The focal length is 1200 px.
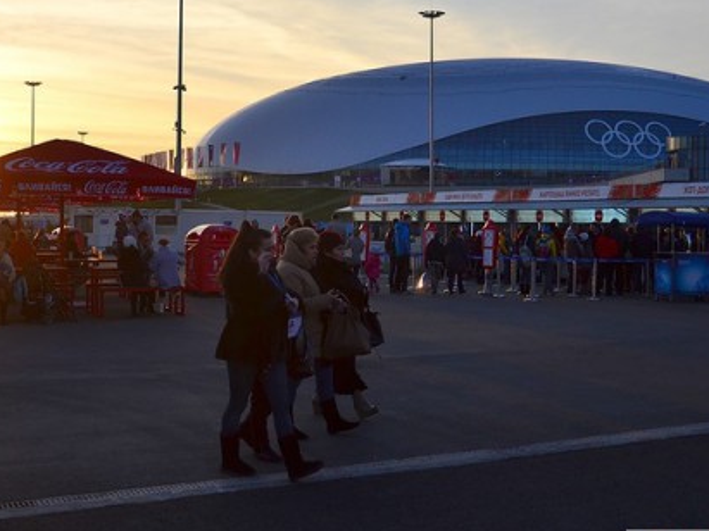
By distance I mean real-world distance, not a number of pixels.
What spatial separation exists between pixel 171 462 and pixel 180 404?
2.41 m

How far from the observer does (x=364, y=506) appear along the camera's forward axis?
666cm

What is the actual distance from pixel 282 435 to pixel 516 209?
2760cm

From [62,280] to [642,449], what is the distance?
12332mm

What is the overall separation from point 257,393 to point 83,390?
11.1 feet

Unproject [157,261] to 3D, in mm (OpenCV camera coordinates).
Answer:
(-3132, -70, 19105)

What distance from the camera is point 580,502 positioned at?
666 centimetres

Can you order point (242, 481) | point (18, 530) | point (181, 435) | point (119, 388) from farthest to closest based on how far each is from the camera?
point (119, 388) > point (181, 435) > point (242, 481) > point (18, 530)

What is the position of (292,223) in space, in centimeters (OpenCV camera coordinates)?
(-106, -73, 2052)

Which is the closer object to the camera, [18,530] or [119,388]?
[18,530]

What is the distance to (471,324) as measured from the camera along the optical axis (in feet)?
58.3

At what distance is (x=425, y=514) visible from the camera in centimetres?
643

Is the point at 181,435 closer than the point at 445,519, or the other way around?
the point at 445,519

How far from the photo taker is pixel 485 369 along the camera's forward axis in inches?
489

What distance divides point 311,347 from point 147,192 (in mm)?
11365

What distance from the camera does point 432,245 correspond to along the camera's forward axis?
2690cm

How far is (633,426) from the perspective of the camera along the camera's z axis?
9.05 metres

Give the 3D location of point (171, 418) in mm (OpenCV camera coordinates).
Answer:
(-1439, 1201, 9480)

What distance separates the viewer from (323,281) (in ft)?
30.4

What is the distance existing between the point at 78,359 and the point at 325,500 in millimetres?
7092

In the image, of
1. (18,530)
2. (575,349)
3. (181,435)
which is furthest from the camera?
(575,349)

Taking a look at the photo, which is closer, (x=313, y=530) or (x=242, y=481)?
(x=313, y=530)

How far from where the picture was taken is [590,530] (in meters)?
6.07
